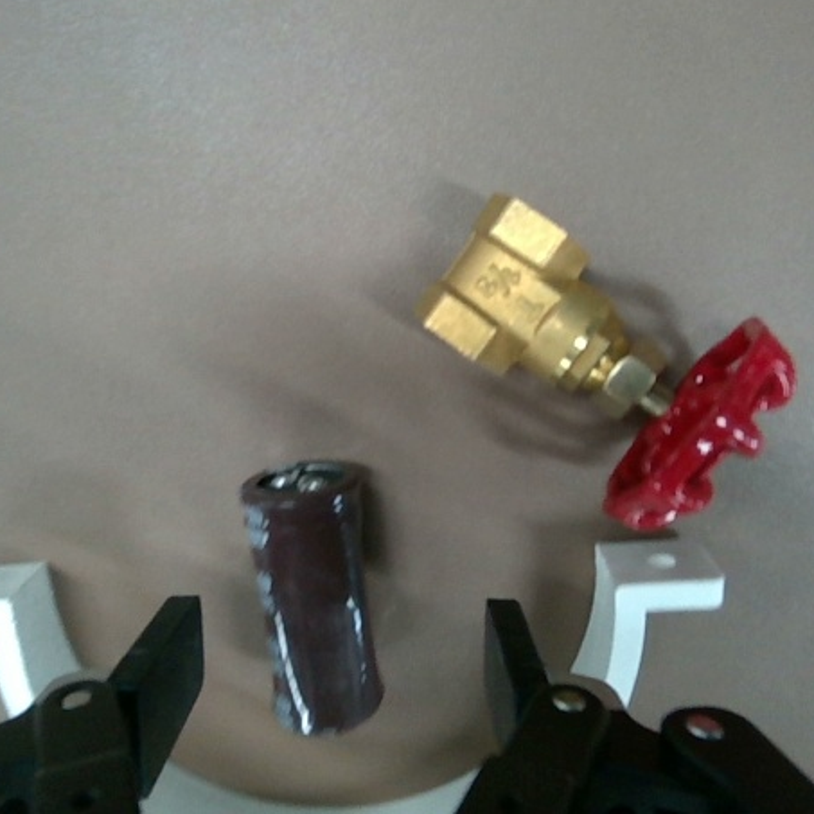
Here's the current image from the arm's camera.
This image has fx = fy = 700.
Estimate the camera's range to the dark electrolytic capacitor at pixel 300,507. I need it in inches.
Maybe 6.1 inches.
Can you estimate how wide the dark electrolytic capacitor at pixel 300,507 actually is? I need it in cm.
roughly 2.4 centimetres
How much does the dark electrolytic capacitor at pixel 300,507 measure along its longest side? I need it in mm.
It's about 65 millimetres long.
